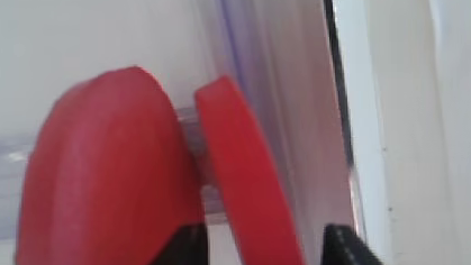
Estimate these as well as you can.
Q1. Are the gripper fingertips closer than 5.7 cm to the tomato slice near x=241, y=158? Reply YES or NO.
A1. YES

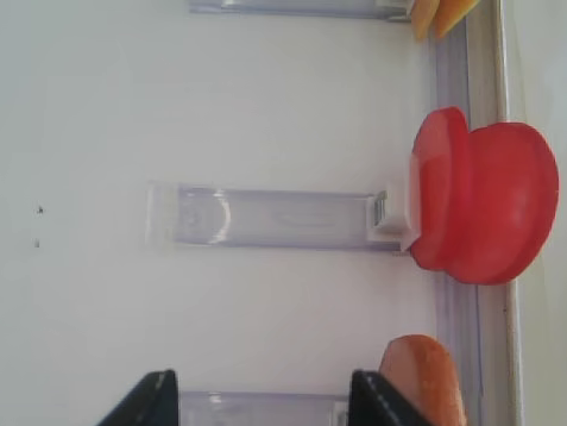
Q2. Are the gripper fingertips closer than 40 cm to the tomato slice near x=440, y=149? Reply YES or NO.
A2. YES

